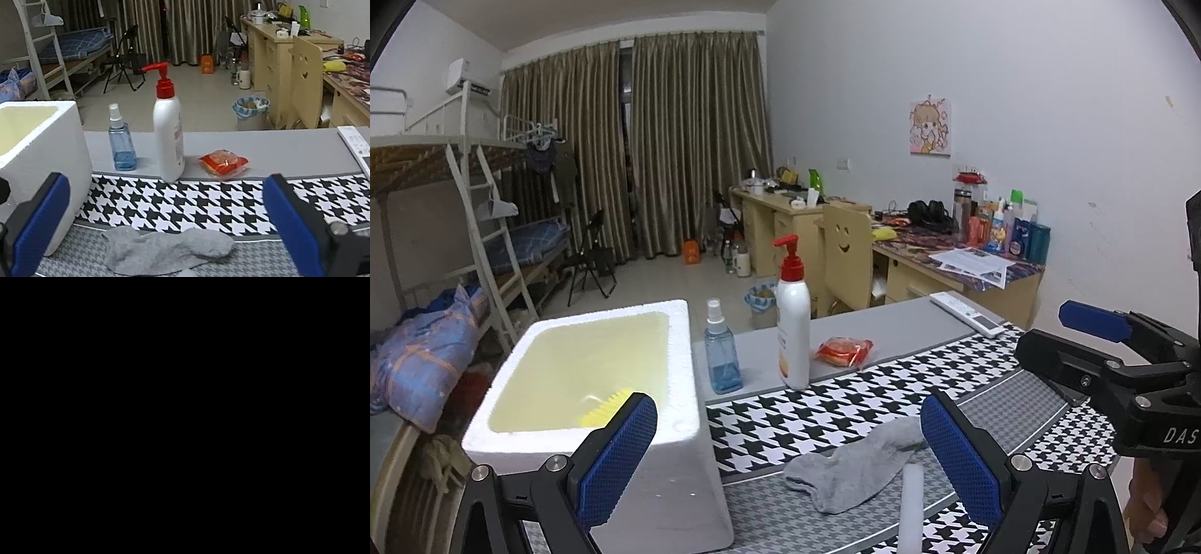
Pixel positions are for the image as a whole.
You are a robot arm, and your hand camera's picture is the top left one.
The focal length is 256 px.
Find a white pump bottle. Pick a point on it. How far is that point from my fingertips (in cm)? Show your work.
Where the fingertips would meet: pixel (167, 175), depth: about 12.9 cm
White pump bottle: pixel (168, 125), depth: about 38.3 cm
Ahead = object depth - fingertip depth = 38.3 - 12.9 = 25.4 cm
Right of the fingertips: about 0.4 cm
Down from the fingertips: about -0.5 cm
Distance = sqrt(ahead^2 + right^2 + down^2) = sqrt(25.4^2 + 0.4^2 + (-0.5)^2) = 25.4 cm
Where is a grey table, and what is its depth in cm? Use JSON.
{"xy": [282, 150], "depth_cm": 46.6}
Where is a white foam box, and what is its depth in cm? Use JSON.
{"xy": [28, 146], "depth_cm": 26.3}
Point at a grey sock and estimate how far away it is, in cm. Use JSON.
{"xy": [165, 250], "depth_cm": 27.9}
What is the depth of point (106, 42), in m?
3.558
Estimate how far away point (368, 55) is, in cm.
96.6
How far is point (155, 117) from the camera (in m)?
0.385
